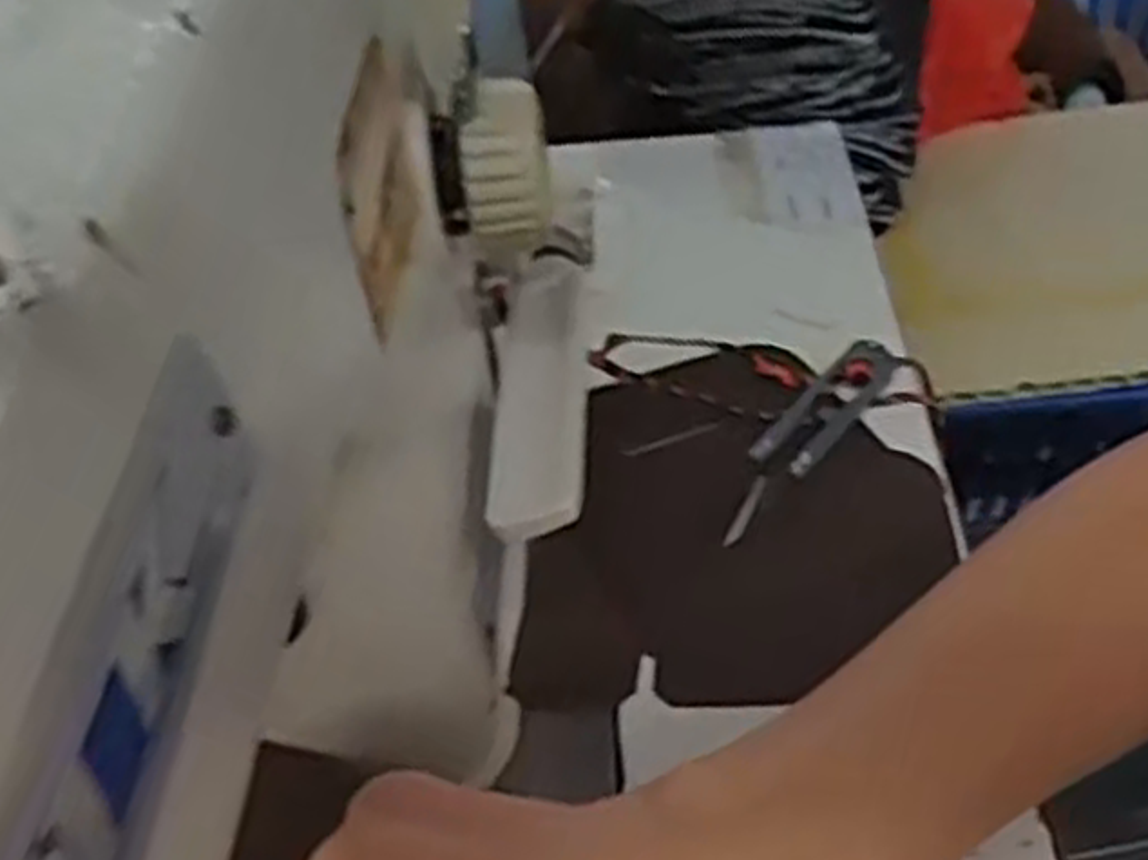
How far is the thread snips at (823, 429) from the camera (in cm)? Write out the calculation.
Endpoints: (902, 359), (724, 538)
Physical span ≈ 8.6 cm
Span in pixels = √((902 − 724)² + (538 − 359)²) = 252 px
Focal length ≈ 1350 px
Depth = focal length × physical span / span in pixels = 1350 × 8.6 / 252 = 46.1 cm
